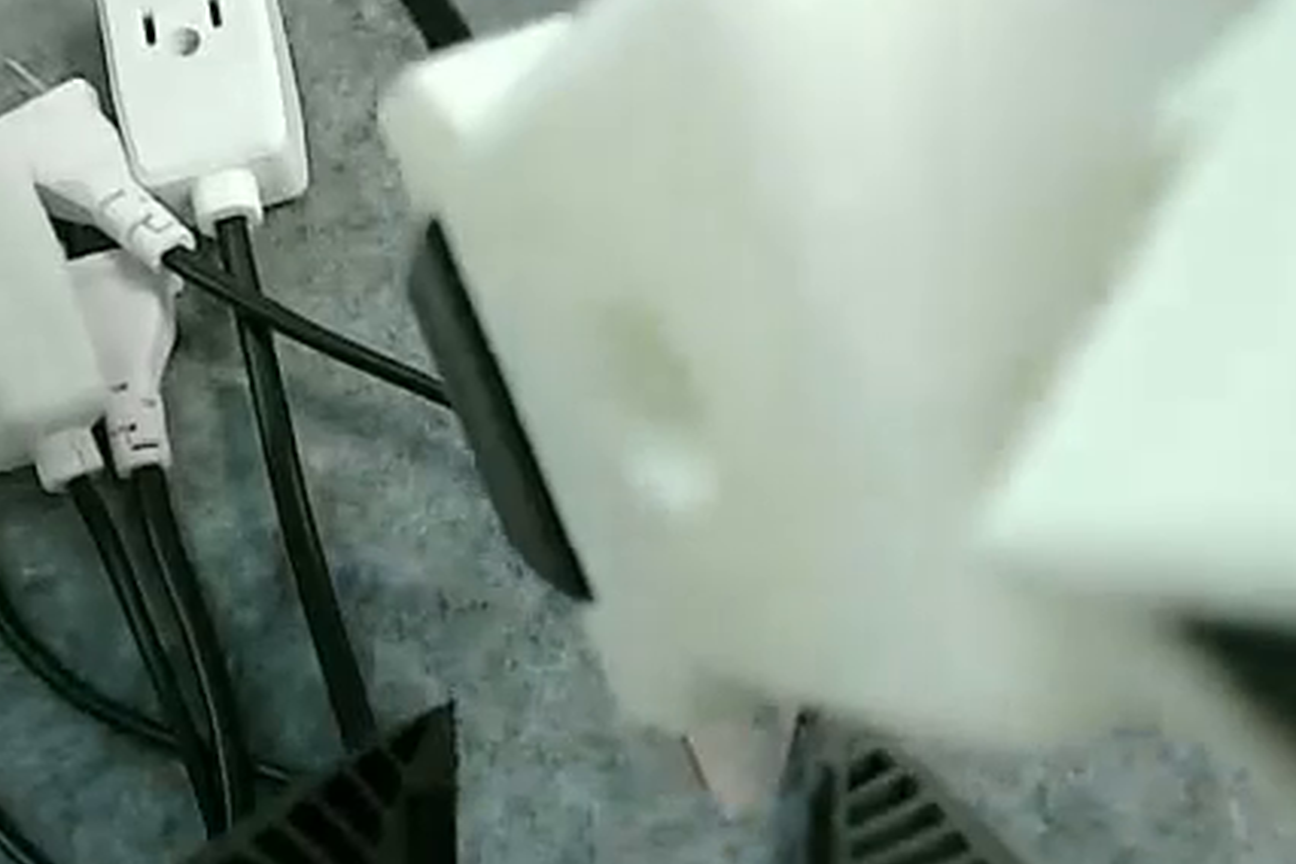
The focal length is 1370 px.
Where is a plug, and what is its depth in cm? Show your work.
Location: (190, 7)
Edge pixels: (117, 100), (291, 56)
Apparent size = √((291 − 117)² + (100 − 56)²) = 179 px
Real size ≈ 3.1 cm
Depth = focal length × real size / apparent size = 1370 × 3.1 / 179 = 23.7 cm
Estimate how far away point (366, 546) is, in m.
0.224
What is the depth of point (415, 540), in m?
0.224
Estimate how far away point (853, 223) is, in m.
0.073
